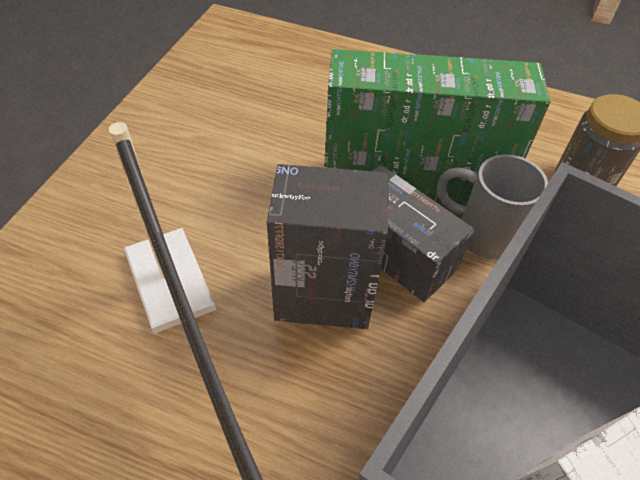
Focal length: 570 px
whether the box at column 421, row 239 is farther from the viewer than the spot at pixel column 635, row 163 no
40cm: is the jar at column 605, row 138 farther than that from the camera? yes
distance from camera to the mug at column 491, row 209 (cm)? Number only. 55.6
camera to the spot at pixel column 514, row 166 distance pls
(Unit: cm) Number only. 58.5
